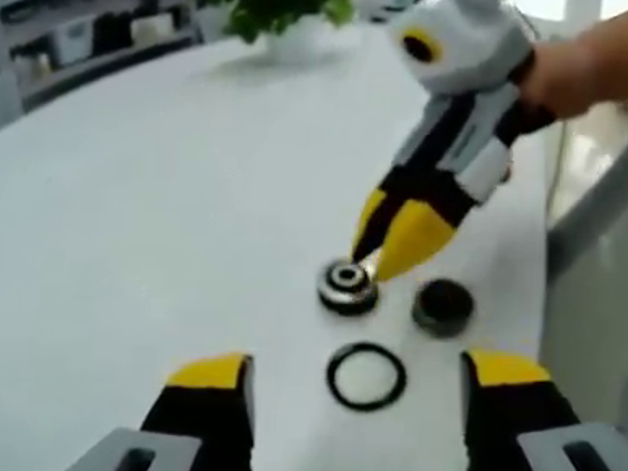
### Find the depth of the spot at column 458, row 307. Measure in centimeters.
20.8 cm from the camera.

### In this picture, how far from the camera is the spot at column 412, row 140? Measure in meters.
I'd say 0.223 m.

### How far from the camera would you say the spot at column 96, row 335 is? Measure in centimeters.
Approximately 21.9 cm.

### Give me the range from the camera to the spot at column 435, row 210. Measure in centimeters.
The spot at column 435, row 210 sits about 17.2 cm away.

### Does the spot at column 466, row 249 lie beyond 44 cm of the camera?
no

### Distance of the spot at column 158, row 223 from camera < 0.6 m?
yes

